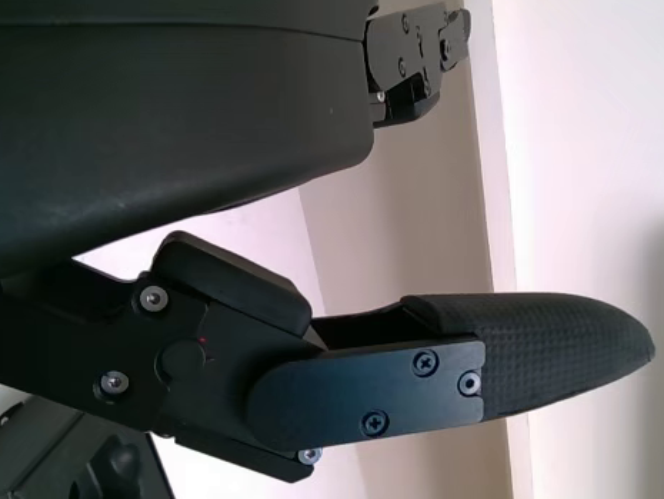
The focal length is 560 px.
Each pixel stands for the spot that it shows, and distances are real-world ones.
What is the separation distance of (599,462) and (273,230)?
1.164ft

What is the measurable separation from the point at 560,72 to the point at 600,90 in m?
0.03

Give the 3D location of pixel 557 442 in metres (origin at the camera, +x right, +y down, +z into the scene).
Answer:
(0.201, 0.172, 0.494)

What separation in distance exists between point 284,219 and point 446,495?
329 millimetres

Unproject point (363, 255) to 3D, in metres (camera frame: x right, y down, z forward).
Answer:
(0.027, 0.005, 0.483)

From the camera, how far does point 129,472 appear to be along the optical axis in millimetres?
212

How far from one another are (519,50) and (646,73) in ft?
0.28

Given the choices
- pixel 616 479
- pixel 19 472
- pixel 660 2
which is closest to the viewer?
pixel 19 472

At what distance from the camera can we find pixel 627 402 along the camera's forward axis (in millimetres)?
470

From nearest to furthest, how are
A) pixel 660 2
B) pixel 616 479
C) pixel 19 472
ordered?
pixel 19 472, pixel 660 2, pixel 616 479

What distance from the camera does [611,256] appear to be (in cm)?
43.3

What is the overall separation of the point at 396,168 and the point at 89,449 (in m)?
0.32

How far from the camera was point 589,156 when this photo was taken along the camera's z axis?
41.4cm

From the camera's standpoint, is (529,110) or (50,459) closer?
(50,459)

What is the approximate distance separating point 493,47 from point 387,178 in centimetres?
12.5

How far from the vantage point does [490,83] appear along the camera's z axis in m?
0.39

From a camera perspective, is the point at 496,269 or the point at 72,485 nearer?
the point at 72,485

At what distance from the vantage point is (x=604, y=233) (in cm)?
42.9

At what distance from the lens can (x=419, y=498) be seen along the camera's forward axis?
22.13 inches

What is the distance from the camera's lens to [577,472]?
0.50 meters

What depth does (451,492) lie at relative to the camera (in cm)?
55.1

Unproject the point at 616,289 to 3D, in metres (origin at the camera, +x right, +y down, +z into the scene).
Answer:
(0.223, 0.032, 0.441)
